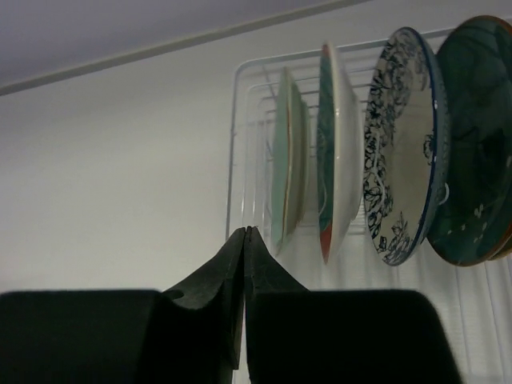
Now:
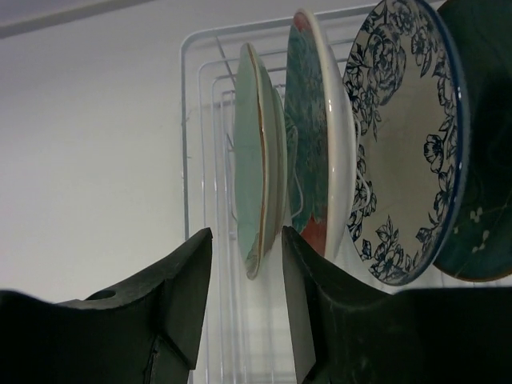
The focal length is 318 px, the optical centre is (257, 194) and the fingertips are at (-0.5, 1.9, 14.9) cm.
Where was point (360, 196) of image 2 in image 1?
[381, 200]
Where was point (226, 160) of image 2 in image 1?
[265, 168]
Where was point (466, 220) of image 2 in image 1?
[471, 217]
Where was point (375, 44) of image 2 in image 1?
[392, 69]
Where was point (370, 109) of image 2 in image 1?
[389, 123]
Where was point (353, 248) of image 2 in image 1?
[371, 244]
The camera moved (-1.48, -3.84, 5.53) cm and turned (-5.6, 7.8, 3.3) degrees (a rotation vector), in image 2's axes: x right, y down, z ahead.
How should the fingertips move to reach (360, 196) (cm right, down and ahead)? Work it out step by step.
Match in image 1: (381, 200)
Lens distortion: small
Without the rotation = (381, 200) rotated by (5.6, -7.8, -3.3) degrees = (333, 164)
Parallax in y = 164 - 196 = -32 px
Pixels from centre = 164 - 194 = -30 px
Depth = (focal length * move down - pixels from centre * move ahead) / parallax = (318 * (-3.84) - (-30) * 5.53) / (-32) = (-1221.12 - (-165.9)) / (-32) = -1055.22 / (-32) = 33.0 cm
Right of the camera = (x - centre x) * depth / focal length = (360 - 257) * 33.0 / 318 = 10.7 cm
Down from the camera = (y - centre y) * depth / focal length = (196 - 194) * 33.0 / 318 = 0.2 cm
From the fingertips = (right, down, depth) - fingertips = (10.7, 0.2, 33.0) - (-0.5, 1.9, 14.9) = (11.2, -1.7, 18.1) cm
Between the fingers? no
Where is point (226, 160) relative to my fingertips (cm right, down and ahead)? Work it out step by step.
Match in image 1: (265, 168)
Lens distortion: small
Without the rotation = (265, 168) rotated by (5.6, -7.8, -3.3) degrees = (219, 137)
Parallax in y = 137 - 160 = -23 px
Pixels from centre = 137 - 194 = -57 px
Depth = (focal length * move down - pixels from centre * move ahead) / parallax = (318 * (-3.84) - (-57) * 5.53) / (-23) = (-1221.12 - (-315.21)) / (-23) = -905.91 / (-23) = 39.4 cm
Right of the camera = (x - centre x) * depth / focal length = (226 - 257) * 39.4 / 318 = -3.8 cm
Down from the camera = (y - centre y) * depth / focal length = (160 - 194) * 39.4 / 318 = -4.2 cm
From the fingertips = (right, down, depth) - fingertips = (-3.8, -4.2, 39.4) - (-0.5, 1.9, 14.9) = (-3.3, -6.1, 24.5) cm
Between the fingers? no
